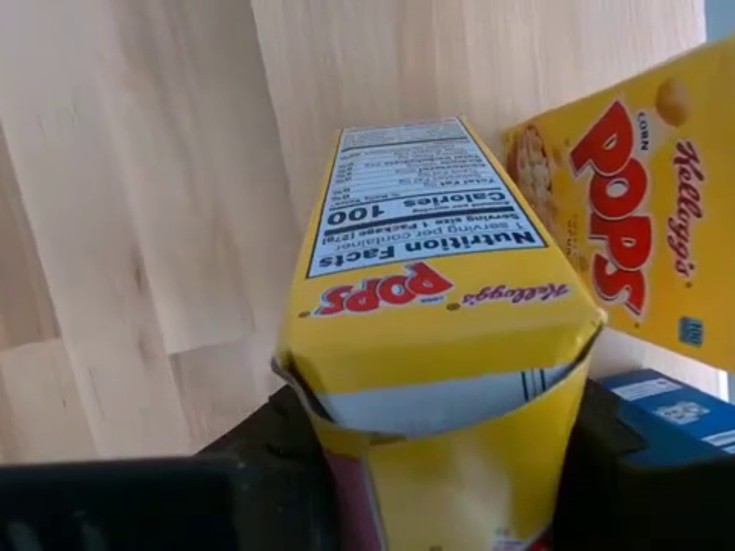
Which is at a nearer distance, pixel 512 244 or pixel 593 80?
pixel 512 244

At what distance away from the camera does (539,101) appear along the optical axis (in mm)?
208

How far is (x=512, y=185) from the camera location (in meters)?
0.095

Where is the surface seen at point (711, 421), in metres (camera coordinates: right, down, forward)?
(0.129, 0.055, 0.178)

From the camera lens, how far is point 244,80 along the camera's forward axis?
0.235 m

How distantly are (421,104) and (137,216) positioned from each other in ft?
0.460

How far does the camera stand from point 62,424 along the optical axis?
9.58 inches

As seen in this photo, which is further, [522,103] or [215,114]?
[215,114]

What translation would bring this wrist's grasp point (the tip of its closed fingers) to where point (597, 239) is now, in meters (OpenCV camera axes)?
(0.056, -0.030, 0.042)

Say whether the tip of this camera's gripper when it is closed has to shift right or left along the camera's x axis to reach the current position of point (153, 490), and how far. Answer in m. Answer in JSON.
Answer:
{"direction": "left", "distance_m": 0.031}

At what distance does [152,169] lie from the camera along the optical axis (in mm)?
234

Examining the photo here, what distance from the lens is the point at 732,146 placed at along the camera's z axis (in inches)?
4.03

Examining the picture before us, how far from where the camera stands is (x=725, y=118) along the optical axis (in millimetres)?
104

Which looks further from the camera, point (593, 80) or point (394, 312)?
point (593, 80)

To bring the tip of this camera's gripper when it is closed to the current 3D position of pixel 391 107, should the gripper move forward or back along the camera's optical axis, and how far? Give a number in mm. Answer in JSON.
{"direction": "forward", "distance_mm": 92}

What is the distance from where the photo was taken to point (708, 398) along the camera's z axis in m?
0.196

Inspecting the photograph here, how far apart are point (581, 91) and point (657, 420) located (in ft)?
0.597

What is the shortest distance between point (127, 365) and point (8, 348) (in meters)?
0.052

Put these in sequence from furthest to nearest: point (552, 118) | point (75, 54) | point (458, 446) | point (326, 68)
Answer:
point (75, 54), point (326, 68), point (552, 118), point (458, 446)

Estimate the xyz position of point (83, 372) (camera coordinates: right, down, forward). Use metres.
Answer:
(-0.135, 0.046, 0.242)

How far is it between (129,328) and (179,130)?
0.316 feet

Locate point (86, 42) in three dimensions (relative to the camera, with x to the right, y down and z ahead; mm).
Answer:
(-124, -103, 224)

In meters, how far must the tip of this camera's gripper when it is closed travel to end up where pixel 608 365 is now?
0.159

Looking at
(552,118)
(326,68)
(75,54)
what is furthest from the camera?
(75,54)

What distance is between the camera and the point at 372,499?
61 millimetres

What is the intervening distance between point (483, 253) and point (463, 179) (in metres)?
0.034

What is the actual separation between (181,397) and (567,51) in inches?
9.44
